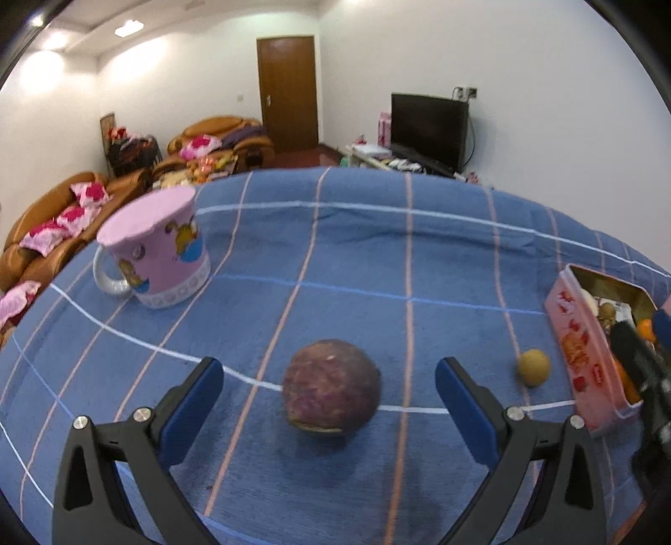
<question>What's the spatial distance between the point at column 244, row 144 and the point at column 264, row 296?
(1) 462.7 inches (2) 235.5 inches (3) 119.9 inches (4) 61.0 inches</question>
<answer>(3)</answer>
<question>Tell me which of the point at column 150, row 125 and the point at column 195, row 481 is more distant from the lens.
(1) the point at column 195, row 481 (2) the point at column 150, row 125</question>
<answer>(2)</answer>
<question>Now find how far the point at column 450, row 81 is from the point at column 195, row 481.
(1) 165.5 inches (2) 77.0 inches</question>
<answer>(2)</answer>
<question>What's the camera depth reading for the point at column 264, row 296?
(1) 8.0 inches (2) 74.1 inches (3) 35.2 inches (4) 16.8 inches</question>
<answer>(1)</answer>
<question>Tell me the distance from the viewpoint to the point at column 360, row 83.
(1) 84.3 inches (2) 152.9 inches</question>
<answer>(1)</answer>
